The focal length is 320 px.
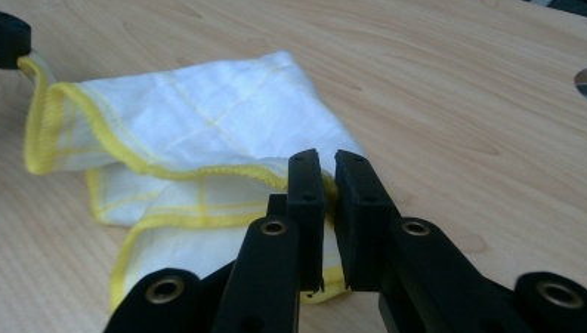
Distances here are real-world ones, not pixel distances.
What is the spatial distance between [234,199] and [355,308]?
0.076 meters

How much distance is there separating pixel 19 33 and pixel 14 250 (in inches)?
4.55

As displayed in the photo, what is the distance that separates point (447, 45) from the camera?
0.854 ft

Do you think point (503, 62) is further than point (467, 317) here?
Yes

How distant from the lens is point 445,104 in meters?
0.222

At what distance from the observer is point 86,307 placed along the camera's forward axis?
156 millimetres

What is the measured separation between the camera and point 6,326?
153 millimetres

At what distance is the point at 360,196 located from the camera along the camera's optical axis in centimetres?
7.8

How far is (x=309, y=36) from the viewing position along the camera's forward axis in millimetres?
277

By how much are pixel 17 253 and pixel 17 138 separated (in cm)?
9.6

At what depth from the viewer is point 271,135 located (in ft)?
0.640

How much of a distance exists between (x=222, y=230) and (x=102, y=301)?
0.236 feet

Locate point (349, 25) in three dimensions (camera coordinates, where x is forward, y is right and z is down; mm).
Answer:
(283, 50, -125)

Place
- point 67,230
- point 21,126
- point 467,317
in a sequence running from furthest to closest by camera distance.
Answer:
1. point 21,126
2. point 67,230
3. point 467,317

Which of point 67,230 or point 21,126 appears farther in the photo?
point 21,126

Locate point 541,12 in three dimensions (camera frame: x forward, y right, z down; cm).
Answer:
(27.9, 21.9, -13.5)

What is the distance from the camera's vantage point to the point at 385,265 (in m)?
0.077

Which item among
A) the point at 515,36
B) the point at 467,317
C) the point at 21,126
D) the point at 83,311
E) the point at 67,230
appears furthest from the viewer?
the point at 515,36

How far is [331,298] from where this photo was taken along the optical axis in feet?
0.497

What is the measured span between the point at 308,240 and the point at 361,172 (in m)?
0.026

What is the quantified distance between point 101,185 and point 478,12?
1.085 ft

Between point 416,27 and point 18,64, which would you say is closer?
point 18,64

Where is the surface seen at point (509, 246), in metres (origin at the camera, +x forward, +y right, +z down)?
(0.162, 0.109, 0.040)
